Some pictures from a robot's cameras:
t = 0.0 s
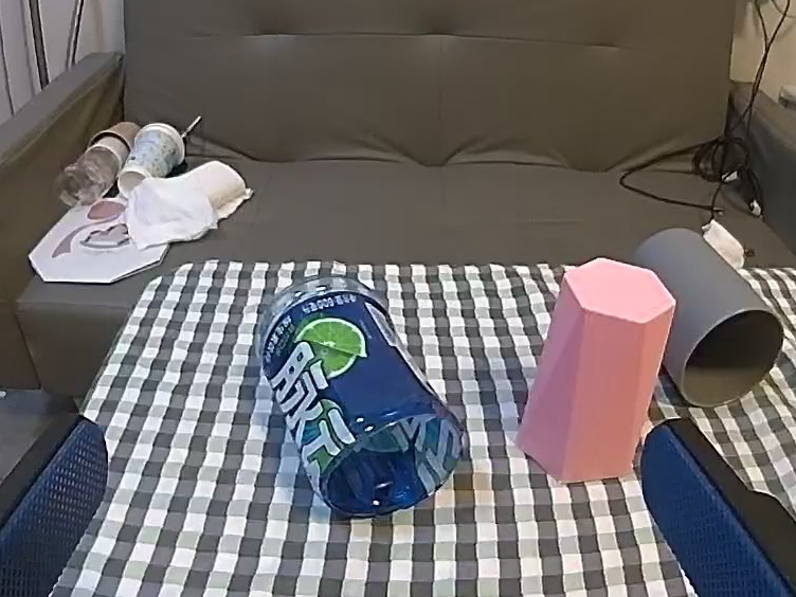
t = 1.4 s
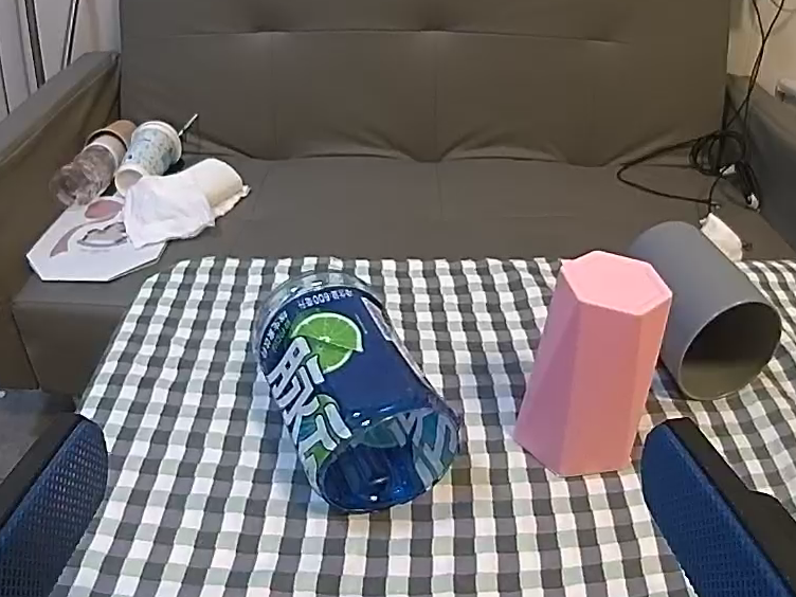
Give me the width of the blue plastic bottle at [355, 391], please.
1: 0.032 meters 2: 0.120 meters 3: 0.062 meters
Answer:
3: 0.062 meters
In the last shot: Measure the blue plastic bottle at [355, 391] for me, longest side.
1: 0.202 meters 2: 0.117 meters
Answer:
2: 0.117 meters
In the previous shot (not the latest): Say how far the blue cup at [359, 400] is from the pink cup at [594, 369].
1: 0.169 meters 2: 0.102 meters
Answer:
2: 0.102 meters
